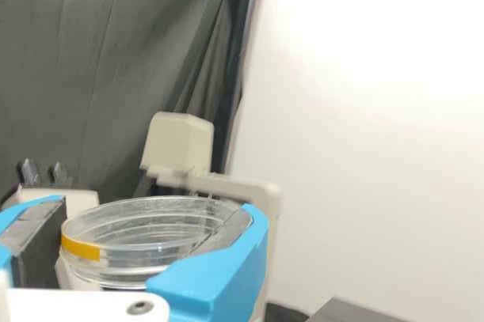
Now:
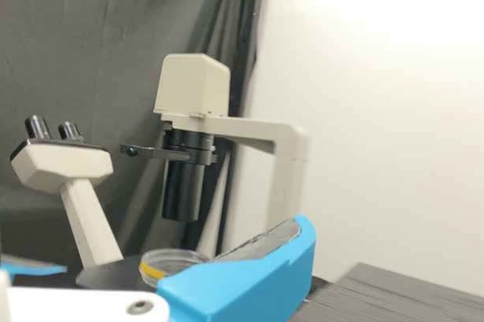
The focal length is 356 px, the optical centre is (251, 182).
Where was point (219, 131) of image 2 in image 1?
[200, 187]
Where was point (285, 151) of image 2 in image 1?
[259, 209]
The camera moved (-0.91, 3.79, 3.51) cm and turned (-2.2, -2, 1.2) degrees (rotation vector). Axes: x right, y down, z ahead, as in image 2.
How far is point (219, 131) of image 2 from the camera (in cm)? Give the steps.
In image 1: (200, 187)
Lens distortion: small
With the camera's turn undone = (200, 187) rotated by (2.2, 2, -1.2) degrees = (213, 174)
Parallax in y = 174 - 131 = 43 px
Pixels from centre = 174 - 182 = -8 px
Depth = (focal length · move down - pixels from centre · move ahead) / parallax = (356 · 3.79 - (-8) · 3.51) / 43 = (1349.24 - (-28.08)) / 43 = 1377.32 / 43 = 32.0 cm
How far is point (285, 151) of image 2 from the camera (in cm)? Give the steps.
In image 1: (259, 209)
Lens distortion: small
With the camera's turn undone = (259, 209) rotated by (2.2, 2, -1.2) degrees = (272, 195)
Parallax in y = 195 - 151 = 44 px
Pixels from centre = 195 - 182 = 13 px
Depth = (focal length · move down - pixels from centre · move ahead) / parallax = (356 · 3.79 - 13 · 3.51) / 44 = (1349.24 - 45.63) / 44 = 1303.61 / 44 = 29.6 cm
